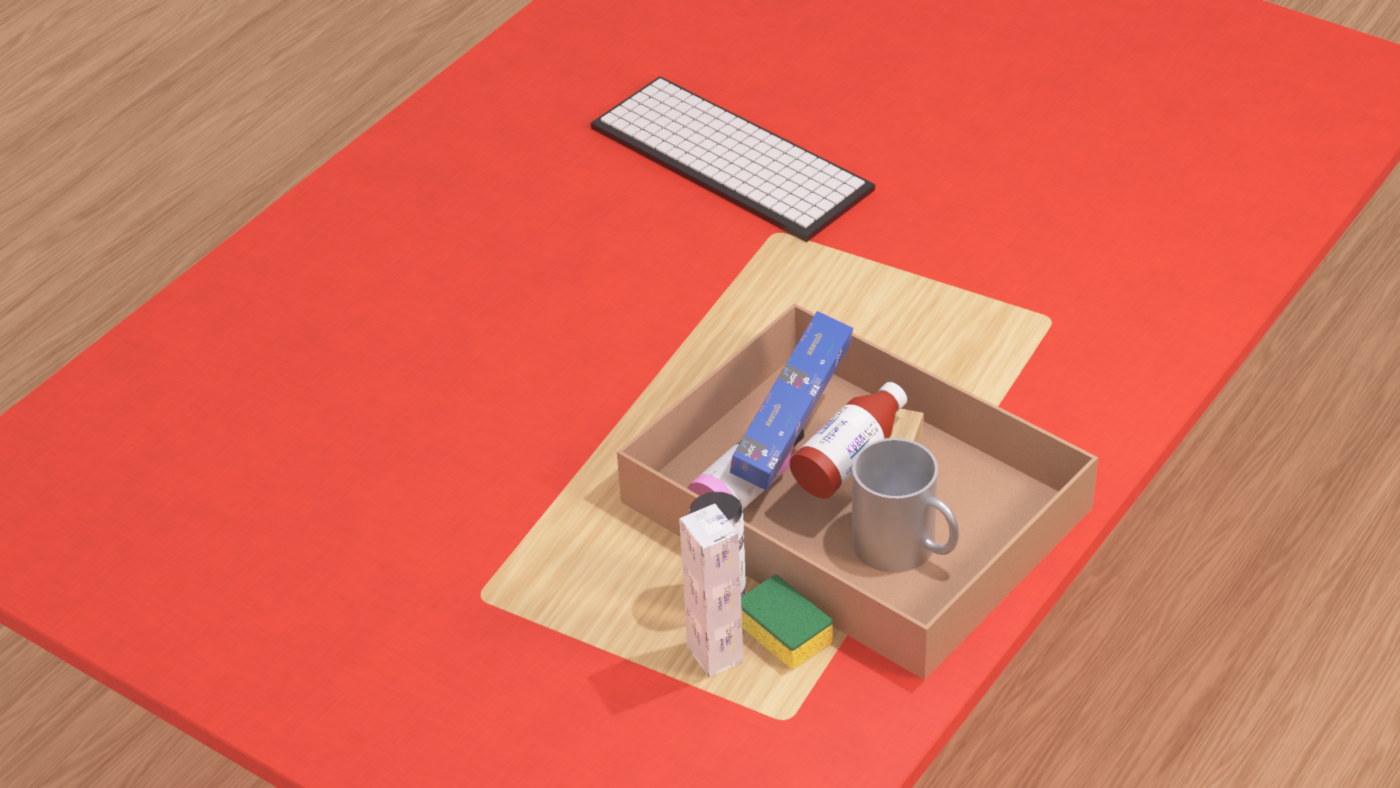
**Question:** Could you work out the distance between the box located at (791, 400) and the sponge located at (785, 621)? Use a full sentence.
**Answer:** The actual distance between the box located at (791, 400) and the sponge located at (785, 621) is close to 0.25 m.

**Question:** Identify whichever of the point at (1257, 395) and the sponge located at (785, 621) lies farther from the camera. Use a full sentence.
**Answer:** Given the point at (1257, 395) and the sponge located at (785, 621), the farther one from the lens is the point at (1257, 395).

**Question:** Which of these two is further from the camera: the mug located at (897, 506), the point at (1221, 651)? Use a full sentence.
**Answer:** Of the pair the mug located at (897, 506) and the point at (1221, 651), the one farther out is the point at (1221, 651).

**Question:** Is the point at (579, 168) or the box located at (791, 400) the nearer one? Use a full sentence.
**Answer:** Between the point at (579, 168) and the box located at (791, 400), the one that comes first in depth is the box located at (791, 400).

**Question:** The mug located at (897, 506) from the point at (792, 318), distance? Reply in plain English.
**Answer:** Straight-line distance, the mug located at (897, 506) to the point at (792, 318): 0.35 m.

**Question:** From where this photo was taken, how far away is the point at (784, 579)? Use a full sentence.
**Answer:** The distance between the lens and the point at (784, 579) is 2.44 m.

**Question:** I want to know how far the point at (1328, 178) is from the camera. Use a full sentence.
**Answer:** The point at (1328, 178) appears at a camera distance of 2.93 m.

**Question:** distance camera the point at (792, 318)
Use a full sentence.
**Answer:** The camera is separated from the point at (792, 318) by 2.69 m.

